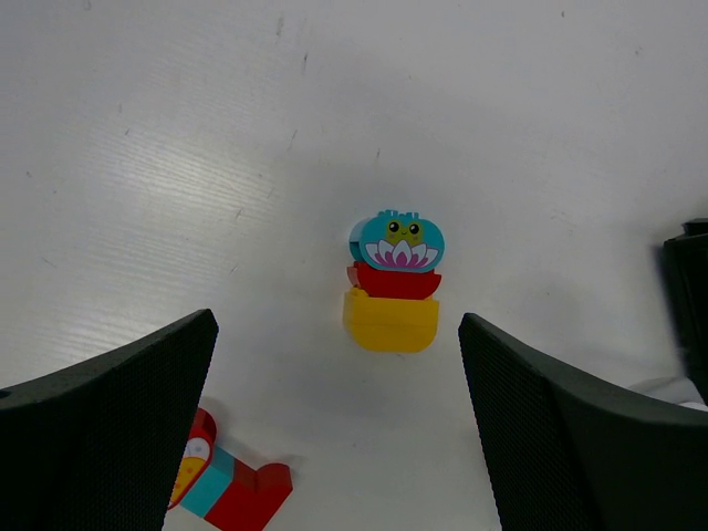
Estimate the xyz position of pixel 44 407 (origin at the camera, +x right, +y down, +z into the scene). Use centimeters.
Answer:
(-5.1, 2.3, 7.0)

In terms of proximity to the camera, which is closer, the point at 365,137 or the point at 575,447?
the point at 575,447

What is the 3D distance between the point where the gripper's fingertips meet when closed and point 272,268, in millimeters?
172

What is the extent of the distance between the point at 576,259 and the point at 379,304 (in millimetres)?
194

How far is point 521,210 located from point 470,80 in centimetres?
11.3

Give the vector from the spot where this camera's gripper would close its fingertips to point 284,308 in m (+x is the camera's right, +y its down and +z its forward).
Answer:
(-0.043, 0.011, 0.167)

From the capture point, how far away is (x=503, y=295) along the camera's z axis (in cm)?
35.9

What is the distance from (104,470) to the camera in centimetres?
8.6

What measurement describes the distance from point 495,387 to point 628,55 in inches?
15.66

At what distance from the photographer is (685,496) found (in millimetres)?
55

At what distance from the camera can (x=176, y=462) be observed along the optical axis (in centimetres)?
12.1

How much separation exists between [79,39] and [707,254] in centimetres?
49.5

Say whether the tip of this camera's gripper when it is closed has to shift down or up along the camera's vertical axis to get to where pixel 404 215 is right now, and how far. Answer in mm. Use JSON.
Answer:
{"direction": "up", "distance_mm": 56}

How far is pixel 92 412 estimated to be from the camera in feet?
0.266

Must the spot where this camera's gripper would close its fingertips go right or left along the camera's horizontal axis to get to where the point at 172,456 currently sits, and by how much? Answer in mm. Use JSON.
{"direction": "left", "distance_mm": 44}

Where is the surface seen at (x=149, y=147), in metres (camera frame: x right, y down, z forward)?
(-0.136, -0.081, 0.289)

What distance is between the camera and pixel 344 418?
0.332 metres

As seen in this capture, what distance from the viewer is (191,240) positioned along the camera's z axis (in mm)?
299

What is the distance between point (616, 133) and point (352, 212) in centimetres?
25.1

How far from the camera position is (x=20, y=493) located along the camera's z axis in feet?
0.214

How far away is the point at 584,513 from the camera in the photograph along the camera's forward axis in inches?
2.86

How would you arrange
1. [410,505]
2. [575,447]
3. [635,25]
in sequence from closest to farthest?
[575,447]
[410,505]
[635,25]

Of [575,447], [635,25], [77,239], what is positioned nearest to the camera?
[575,447]

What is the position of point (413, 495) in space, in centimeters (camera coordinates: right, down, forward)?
(4.9, 18.4, 34.9)

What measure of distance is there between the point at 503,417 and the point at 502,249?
268 millimetres

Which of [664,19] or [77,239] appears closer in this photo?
[77,239]
